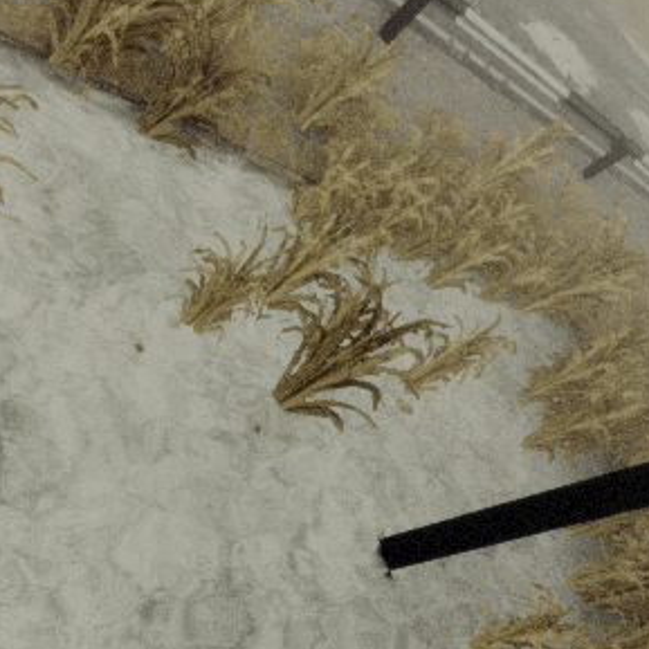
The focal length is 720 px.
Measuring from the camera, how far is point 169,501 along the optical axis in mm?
5224

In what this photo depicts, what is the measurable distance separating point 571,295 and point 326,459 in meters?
4.35

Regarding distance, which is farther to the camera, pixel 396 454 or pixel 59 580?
pixel 396 454

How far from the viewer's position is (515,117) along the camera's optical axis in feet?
38.7

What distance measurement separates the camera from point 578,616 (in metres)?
7.37

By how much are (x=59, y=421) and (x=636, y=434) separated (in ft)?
20.5

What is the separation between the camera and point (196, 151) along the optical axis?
6.98 metres

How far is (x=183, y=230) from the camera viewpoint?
657 centimetres

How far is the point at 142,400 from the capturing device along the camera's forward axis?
5.49 m

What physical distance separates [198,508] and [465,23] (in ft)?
26.1

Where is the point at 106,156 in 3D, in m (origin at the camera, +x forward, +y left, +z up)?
(6.42, 1.84, 1.42)

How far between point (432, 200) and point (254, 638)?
415 cm

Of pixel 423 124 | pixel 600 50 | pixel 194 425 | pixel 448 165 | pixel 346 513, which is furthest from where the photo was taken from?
pixel 600 50

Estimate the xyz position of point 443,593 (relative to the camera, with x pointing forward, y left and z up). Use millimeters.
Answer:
(6383, -1106, -2482)

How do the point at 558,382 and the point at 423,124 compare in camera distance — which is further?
the point at 423,124

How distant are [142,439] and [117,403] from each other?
12.6 inches

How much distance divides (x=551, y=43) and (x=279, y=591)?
40.8 feet

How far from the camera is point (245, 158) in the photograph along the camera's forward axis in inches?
287

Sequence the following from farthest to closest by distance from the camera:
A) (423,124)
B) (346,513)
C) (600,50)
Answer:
1. (600,50)
2. (423,124)
3. (346,513)

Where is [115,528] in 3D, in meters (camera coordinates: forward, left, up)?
(4.89, 1.39, -1.40)

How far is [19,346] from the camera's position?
16.8ft

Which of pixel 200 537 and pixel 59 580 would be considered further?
pixel 200 537

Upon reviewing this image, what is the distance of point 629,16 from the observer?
21.7 meters
